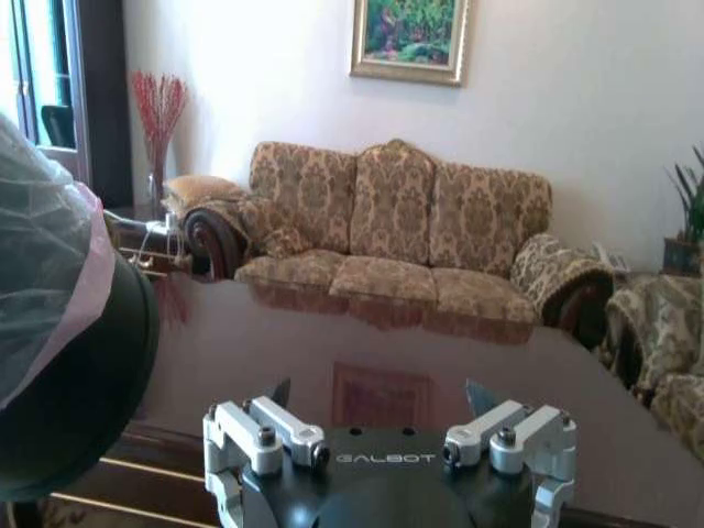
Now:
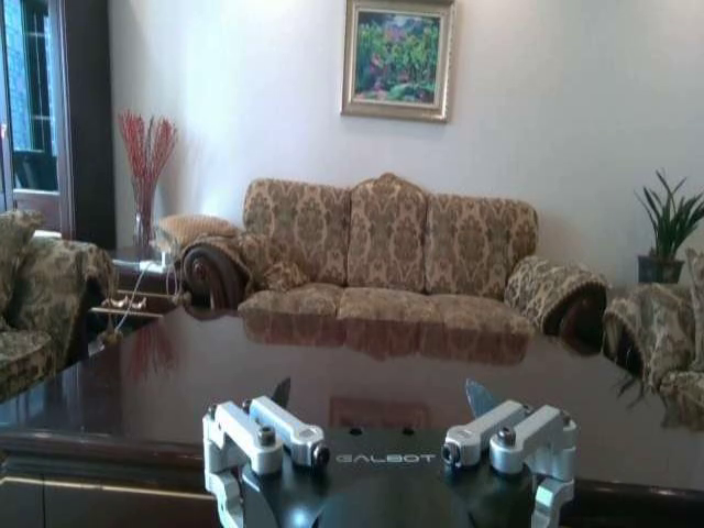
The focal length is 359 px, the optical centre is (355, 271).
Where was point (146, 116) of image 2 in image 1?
[158, 75]
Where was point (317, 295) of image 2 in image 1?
[313, 264]
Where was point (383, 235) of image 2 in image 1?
[387, 205]
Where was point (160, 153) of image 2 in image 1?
[171, 112]
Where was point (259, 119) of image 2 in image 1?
[267, 79]
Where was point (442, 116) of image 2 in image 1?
[456, 79]
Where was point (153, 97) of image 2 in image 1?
[165, 54]
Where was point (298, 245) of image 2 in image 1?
[301, 211]
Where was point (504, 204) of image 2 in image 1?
[516, 177]
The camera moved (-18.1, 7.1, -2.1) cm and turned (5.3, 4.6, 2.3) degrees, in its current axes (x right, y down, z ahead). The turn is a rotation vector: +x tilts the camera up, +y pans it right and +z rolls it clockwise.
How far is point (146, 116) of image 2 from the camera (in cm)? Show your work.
In image 1: (158, 75)
Lens distortion: small, but non-square pixels can throw off triangulation
Depth ≈ 280.0 cm
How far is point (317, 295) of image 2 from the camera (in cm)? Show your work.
In image 1: (313, 264)
Lens distortion: small
Corrected for the turn = (313, 264) rotated by (-5.3, -4.6, -2.3) degrees = (284, 300)
Shift in x = 284 - 317 = -33 px
Pixels from centre = 284 - 355 = -71 px
Depth = (focal length · move right - pixels from centre · move ahead) / shift = (359 · (-18.1) - (-71) · (-2.1)) / (-33) = (-6497.9 - 149.1) / (-33) = -6647 / (-33) = 201.4 cm
